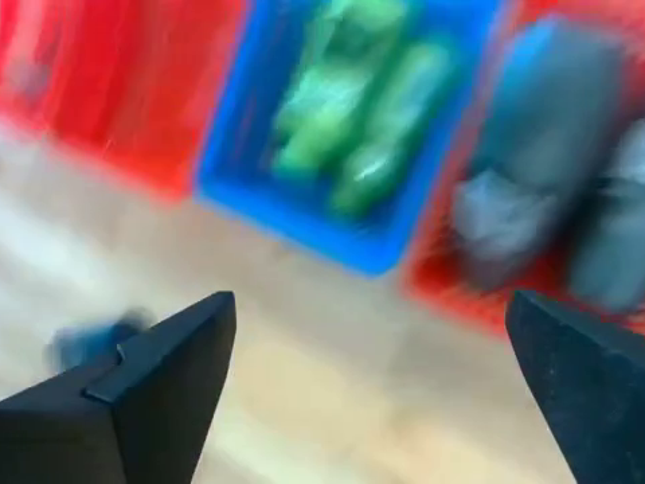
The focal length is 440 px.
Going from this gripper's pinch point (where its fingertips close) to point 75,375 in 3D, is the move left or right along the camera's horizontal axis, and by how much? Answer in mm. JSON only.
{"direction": "left", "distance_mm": 52}

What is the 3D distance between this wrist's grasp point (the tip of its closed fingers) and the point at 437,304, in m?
0.08

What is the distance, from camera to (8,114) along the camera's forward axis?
30.4 centimetres

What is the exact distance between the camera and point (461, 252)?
0.19 m

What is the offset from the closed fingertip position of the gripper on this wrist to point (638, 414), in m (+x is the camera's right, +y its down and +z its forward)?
(0.034, 0.009, -0.043)

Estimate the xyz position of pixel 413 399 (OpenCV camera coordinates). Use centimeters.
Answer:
(5.2, 9.0, 24.7)

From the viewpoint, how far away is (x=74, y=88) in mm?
273

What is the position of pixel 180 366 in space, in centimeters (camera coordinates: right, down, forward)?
(-2.5, 2.2, 7.8)

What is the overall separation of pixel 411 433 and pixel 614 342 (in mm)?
197

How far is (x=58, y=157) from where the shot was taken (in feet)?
1.12

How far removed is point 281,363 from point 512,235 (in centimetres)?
16.7

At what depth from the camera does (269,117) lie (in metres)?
0.25

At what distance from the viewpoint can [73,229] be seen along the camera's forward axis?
33.8cm

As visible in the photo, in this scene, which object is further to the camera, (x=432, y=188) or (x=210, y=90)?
(x=210, y=90)

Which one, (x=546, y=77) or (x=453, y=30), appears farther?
(x=453, y=30)

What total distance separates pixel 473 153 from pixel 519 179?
0.02 m

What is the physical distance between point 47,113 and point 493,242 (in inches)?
10.28

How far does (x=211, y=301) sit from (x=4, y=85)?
349mm

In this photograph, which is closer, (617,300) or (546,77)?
(546,77)

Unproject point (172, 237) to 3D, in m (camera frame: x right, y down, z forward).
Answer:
(-0.102, -0.003, 0.304)

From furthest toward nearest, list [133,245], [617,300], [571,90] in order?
[133,245] > [617,300] > [571,90]

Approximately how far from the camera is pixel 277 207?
23.3 cm

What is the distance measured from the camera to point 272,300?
27.8cm

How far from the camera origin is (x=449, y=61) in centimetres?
20.8

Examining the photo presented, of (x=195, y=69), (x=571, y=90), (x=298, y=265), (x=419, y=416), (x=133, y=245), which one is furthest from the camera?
(x=133, y=245)

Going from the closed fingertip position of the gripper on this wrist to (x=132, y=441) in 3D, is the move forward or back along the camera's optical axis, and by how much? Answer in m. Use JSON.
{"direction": "back", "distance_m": 0.045}

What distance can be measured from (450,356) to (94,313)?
0.26 metres
